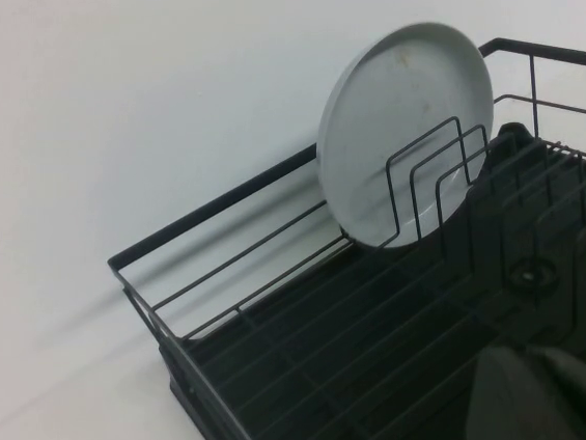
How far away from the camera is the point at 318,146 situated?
1.619 feet

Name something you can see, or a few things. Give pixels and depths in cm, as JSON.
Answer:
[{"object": "rack", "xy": [213, 207], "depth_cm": 49.0}, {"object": "plate", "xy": [398, 107], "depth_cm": 52.6}]

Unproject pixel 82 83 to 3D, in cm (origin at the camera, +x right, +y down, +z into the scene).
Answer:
(-15.6, -10.1, 46.8)

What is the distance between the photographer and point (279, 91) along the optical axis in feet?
1.841

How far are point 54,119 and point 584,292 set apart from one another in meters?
0.409

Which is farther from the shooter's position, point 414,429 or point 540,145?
point 540,145

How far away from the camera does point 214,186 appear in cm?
55.8

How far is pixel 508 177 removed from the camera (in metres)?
0.604

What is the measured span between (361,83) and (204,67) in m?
0.128

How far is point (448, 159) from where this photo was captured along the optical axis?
0.572 metres

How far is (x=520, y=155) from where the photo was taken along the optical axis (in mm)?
609

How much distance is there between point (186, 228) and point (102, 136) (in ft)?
0.320

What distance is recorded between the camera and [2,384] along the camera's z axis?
0.518 meters

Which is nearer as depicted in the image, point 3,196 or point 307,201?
point 3,196

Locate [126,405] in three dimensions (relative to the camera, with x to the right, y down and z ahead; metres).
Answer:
(-0.137, 0.152, 0.509)

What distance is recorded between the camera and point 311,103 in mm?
584

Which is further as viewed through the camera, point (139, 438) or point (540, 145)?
point (540, 145)

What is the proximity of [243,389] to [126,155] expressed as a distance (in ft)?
0.682
